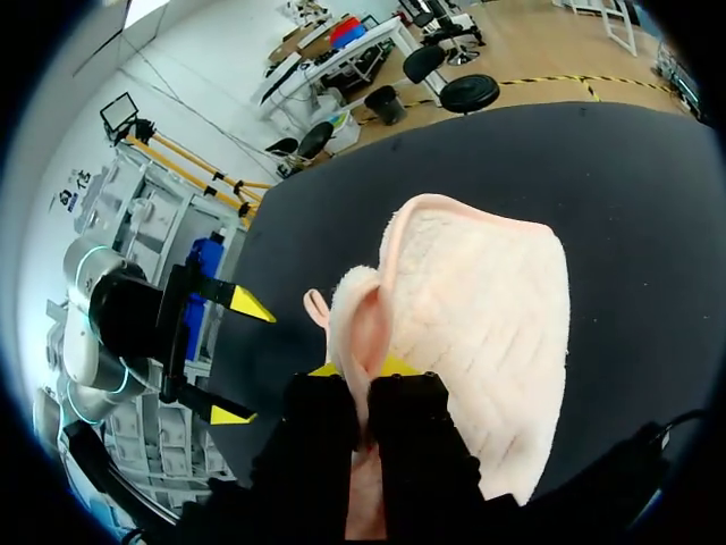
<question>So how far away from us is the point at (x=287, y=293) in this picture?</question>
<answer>35.4cm</answer>
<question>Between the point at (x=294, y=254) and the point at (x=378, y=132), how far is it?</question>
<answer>179.4cm</answer>
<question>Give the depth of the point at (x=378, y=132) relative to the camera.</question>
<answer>176.1cm</answer>
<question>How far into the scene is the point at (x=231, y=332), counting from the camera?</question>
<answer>43.8cm</answer>
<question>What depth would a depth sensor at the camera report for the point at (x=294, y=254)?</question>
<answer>38.0cm</answer>
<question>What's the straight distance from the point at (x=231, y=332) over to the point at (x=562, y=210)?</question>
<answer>57.5cm</answer>
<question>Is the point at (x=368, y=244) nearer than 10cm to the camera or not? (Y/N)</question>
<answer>N</answer>
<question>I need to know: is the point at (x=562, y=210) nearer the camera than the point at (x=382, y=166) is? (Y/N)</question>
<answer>Y</answer>
